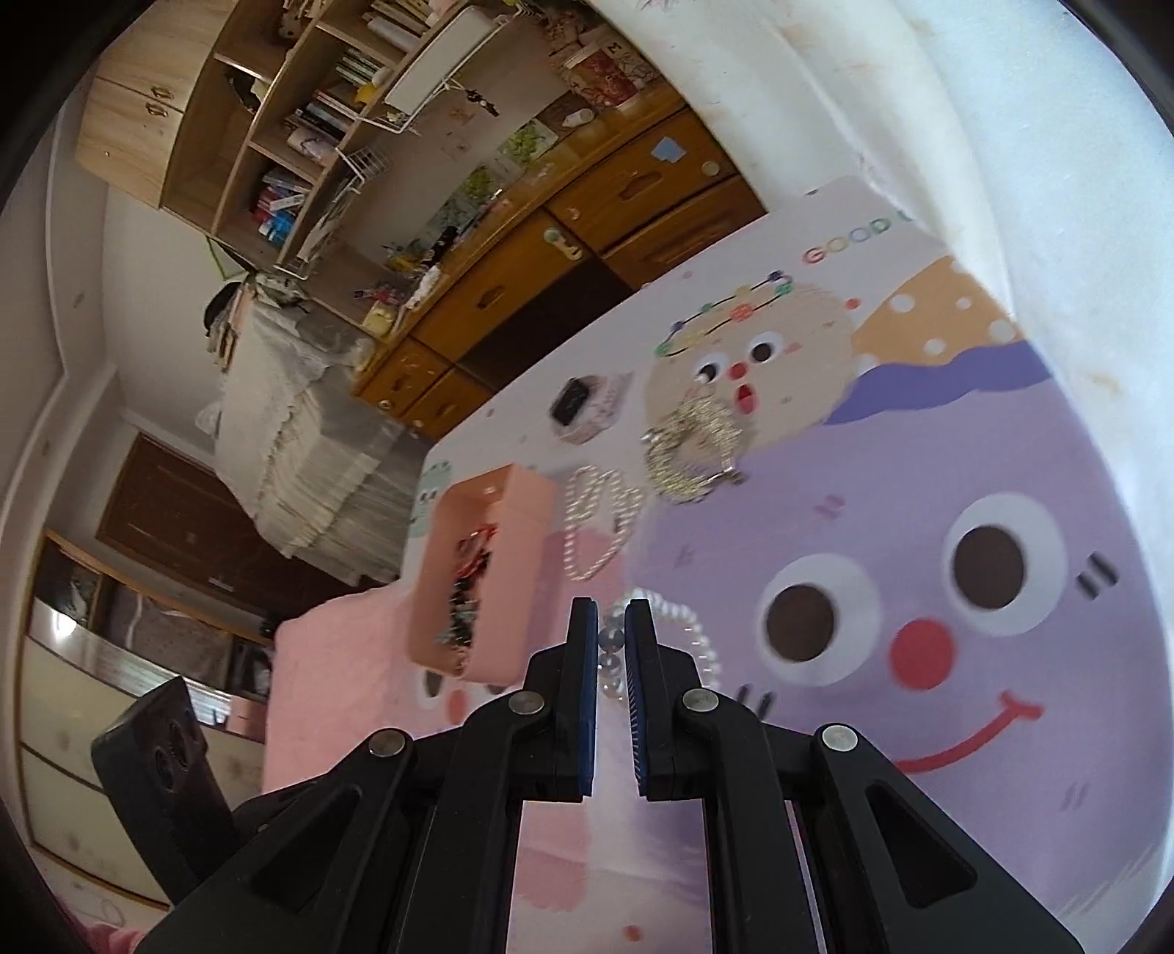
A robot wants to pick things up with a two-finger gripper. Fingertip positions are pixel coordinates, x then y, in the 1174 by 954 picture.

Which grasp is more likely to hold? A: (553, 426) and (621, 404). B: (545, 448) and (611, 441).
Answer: A

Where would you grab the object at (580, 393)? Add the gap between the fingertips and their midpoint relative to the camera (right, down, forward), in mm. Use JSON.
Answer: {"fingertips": [[557, 449], [618, 369]], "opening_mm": 90, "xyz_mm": [-18, -86, 400]}

